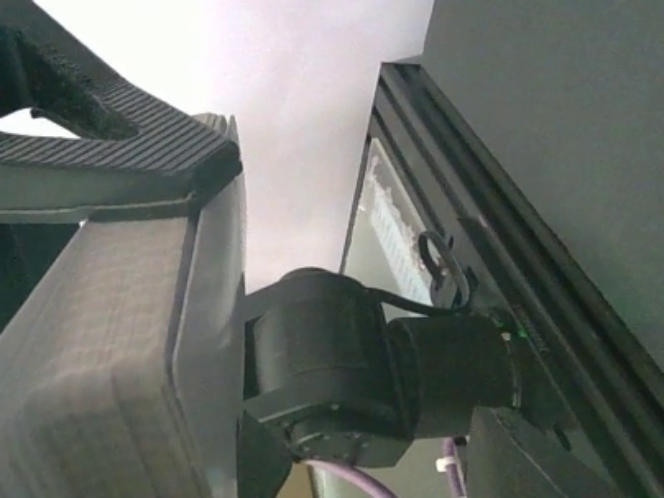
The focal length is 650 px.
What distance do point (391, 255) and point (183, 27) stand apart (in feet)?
0.849

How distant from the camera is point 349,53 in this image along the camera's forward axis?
0.563 meters

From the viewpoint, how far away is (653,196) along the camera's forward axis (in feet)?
0.858

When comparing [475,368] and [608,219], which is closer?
[608,219]

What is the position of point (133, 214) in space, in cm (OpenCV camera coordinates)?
(-2.7, -0.5, 8.6)

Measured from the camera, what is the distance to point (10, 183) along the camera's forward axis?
0.086 meters

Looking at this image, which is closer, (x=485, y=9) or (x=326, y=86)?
(x=485, y=9)

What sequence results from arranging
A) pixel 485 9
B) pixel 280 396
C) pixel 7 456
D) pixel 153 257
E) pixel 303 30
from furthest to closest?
pixel 303 30 > pixel 485 9 > pixel 280 396 > pixel 153 257 > pixel 7 456

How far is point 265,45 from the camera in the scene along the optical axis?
1.787 feet

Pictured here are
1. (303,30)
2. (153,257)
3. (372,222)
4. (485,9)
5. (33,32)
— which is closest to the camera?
(153,257)

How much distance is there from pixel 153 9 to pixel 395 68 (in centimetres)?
21.1

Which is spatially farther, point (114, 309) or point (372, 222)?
point (372, 222)

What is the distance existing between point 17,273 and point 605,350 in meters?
0.247

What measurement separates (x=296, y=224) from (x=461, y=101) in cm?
29.1

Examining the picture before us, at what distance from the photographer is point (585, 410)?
0.294 metres

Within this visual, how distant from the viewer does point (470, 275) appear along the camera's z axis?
38.8 centimetres

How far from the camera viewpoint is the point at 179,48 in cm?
53.3

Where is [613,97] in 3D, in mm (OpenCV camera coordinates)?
(121, -65, 282)

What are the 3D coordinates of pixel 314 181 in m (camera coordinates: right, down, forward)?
(-0.018, -0.068, 0.647)

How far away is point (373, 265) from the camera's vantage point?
598 millimetres

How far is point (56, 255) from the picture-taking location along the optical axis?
14.5cm

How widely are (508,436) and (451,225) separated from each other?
0.350 metres

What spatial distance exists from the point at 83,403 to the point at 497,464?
5.5cm
